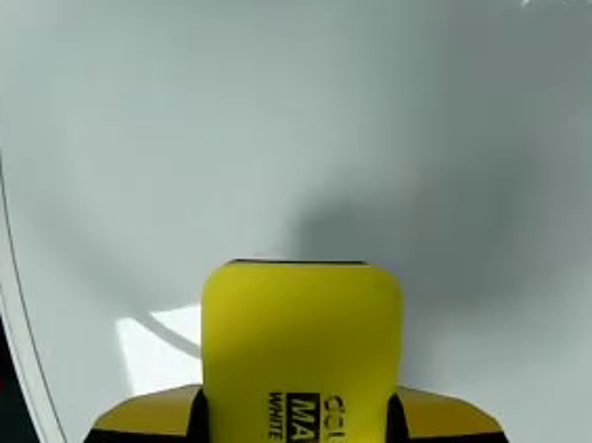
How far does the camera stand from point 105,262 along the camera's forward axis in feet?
0.604

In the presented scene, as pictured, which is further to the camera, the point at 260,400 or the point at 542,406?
the point at 542,406

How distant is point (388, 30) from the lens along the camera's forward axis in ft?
0.599

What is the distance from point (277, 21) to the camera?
0.185 metres

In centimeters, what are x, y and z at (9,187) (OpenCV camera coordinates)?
(-14.4, -1.6, 18.8)

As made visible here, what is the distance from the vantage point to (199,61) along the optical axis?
18.6cm

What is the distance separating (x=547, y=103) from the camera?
17.8cm

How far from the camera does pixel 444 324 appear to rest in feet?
0.582

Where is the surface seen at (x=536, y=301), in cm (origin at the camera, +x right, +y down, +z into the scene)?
(10.8, 3.7, 17.6)

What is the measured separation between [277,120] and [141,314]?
103 millimetres

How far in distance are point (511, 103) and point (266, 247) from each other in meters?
0.128

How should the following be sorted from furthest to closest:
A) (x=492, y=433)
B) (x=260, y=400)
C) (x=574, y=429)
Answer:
(x=574, y=429)
(x=260, y=400)
(x=492, y=433)

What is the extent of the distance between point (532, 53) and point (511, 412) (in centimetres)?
17.1

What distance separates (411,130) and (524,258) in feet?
0.250

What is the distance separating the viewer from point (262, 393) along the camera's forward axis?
0.095 metres

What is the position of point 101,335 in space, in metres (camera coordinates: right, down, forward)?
(-0.089, 0.053, 0.183)

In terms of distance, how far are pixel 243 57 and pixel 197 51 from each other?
2.2 centimetres

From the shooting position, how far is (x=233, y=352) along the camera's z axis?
3.77 inches

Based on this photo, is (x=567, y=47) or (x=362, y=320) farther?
(x=567, y=47)

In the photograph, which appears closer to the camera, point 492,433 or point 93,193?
point 492,433

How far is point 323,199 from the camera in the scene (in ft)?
0.594

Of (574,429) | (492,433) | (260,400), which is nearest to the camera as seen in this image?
(492,433)

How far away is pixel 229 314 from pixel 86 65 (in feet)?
0.520
